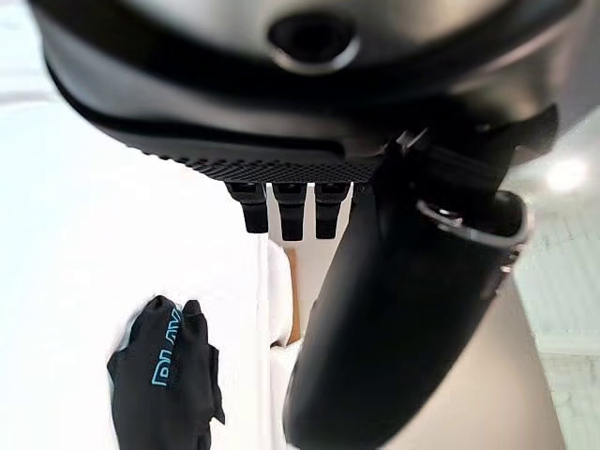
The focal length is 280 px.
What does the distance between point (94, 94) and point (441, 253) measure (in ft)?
0.222

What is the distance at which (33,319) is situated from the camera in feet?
0.899

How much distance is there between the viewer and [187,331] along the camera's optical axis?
19.42 inches

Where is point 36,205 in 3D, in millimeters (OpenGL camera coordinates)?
(-293, 32, -297)

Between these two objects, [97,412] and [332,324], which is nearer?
[332,324]

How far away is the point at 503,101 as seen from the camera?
5.0cm

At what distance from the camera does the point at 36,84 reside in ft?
1.069

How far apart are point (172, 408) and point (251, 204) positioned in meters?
0.416

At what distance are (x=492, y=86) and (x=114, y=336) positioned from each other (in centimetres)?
47.7

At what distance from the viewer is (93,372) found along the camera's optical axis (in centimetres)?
34.0

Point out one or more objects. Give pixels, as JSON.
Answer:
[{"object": "black garment", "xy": [167, 372]}]

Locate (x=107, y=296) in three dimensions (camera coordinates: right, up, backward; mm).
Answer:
(-269, -79, -370)

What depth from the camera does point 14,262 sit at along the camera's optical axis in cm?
27.4

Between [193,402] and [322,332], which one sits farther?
[193,402]

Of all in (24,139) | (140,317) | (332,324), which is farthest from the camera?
(140,317)

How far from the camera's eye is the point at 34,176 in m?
0.304

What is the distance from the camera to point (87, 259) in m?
0.339

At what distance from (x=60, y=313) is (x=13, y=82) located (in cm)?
26.9
